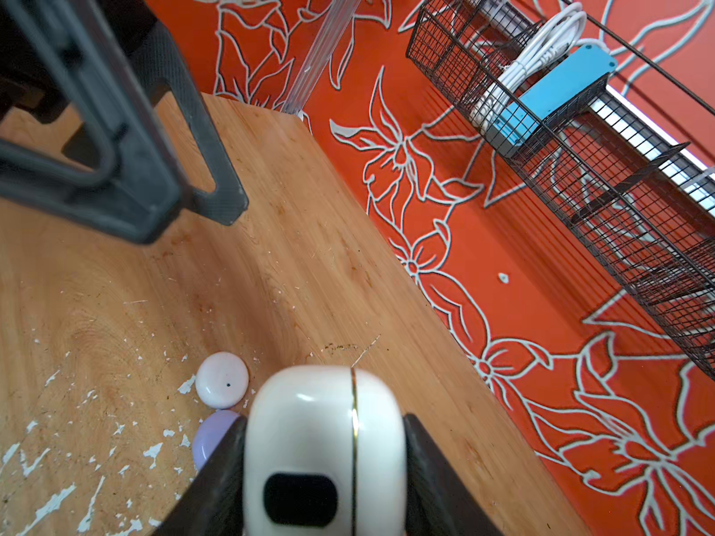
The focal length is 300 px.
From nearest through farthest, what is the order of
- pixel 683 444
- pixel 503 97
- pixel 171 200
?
1. pixel 171 200
2. pixel 503 97
3. pixel 683 444

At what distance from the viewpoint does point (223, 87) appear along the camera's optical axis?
0.64 m

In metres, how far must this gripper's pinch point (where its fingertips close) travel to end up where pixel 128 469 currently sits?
0.22

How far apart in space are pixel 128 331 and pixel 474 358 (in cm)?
60.2

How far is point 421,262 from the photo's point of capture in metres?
0.68

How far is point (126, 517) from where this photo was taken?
200 mm

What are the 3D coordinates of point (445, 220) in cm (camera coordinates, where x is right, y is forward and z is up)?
(17.5, 63.2, 9.1)

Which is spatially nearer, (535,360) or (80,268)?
(80,268)

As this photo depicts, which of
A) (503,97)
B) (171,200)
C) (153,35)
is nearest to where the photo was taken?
(171,200)

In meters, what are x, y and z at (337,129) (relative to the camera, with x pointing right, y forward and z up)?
(-0.053, 0.737, 0.323)

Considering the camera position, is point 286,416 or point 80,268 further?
point 80,268

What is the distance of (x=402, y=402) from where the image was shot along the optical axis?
17.21 inches

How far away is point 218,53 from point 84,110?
679 mm

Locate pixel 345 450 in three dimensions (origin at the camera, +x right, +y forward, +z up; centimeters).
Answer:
(-0.3, 7.6, -4.3)

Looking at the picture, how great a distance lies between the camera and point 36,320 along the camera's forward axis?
0.722 ft

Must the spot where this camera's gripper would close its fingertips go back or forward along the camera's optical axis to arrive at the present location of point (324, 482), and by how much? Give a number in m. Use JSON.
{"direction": "back", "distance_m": 0.020}

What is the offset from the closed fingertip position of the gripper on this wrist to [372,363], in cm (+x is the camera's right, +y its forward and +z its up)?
(3.1, 34.6, -8.0)

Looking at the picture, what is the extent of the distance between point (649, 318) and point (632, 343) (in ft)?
0.14

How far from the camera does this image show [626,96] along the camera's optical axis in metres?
0.46

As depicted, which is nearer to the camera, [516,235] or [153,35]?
[153,35]

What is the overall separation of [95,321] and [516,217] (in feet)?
2.02

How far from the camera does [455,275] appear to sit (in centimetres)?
63.9

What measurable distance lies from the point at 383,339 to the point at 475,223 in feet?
0.94

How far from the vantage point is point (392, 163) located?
67.3 cm

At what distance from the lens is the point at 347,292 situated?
494mm

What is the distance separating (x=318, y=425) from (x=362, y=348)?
37.6 cm

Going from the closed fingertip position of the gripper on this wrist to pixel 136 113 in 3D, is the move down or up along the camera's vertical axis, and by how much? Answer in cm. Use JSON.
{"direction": "up", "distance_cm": 7.8}
